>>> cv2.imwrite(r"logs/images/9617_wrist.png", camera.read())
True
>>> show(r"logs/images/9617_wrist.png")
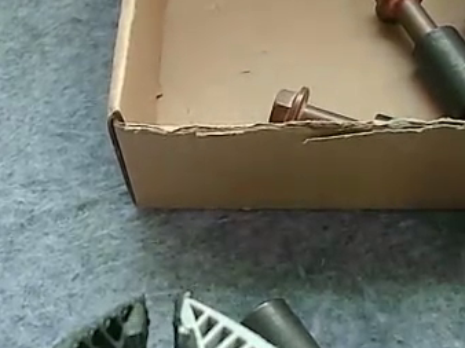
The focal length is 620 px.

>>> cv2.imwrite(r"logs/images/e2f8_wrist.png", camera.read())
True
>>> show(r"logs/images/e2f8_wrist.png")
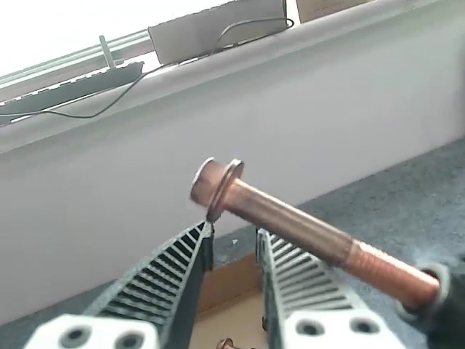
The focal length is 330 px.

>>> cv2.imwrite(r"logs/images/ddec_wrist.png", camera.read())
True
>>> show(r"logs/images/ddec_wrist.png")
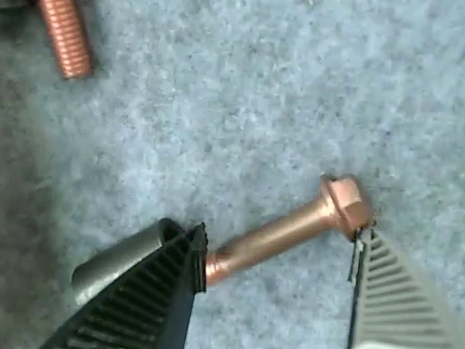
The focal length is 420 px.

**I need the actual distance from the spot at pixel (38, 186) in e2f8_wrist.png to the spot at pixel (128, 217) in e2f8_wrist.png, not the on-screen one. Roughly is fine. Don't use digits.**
One hundred twenty-seven millimetres

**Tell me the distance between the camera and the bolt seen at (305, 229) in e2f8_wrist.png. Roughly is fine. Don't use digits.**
Ninety-three millimetres

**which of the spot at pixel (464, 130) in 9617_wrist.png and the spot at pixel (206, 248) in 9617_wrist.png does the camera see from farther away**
The spot at pixel (206, 248) in 9617_wrist.png

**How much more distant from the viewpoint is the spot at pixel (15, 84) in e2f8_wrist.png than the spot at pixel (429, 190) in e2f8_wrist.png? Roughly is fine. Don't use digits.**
Two hundred ninety-eight millimetres

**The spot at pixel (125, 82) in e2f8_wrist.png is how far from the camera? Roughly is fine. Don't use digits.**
Four hundred seventeen millimetres

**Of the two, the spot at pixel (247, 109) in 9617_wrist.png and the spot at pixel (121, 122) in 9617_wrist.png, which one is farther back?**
The spot at pixel (247, 109) in 9617_wrist.png

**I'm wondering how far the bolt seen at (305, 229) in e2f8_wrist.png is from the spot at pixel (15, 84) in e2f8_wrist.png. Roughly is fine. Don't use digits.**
Eight hundred eighty-nine millimetres

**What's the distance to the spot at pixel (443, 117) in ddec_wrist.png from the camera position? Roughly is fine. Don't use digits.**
One hundred fifteen millimetres

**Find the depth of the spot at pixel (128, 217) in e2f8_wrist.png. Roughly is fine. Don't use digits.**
Four hundred ninety-five millimetres

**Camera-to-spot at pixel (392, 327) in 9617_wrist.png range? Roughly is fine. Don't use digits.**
One hundred ninety-two millimetres

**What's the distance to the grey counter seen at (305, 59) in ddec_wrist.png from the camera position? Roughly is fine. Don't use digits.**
One hundred twelve millimetres

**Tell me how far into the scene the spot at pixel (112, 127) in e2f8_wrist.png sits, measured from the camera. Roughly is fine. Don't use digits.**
Four hundred forty-eight millimetres

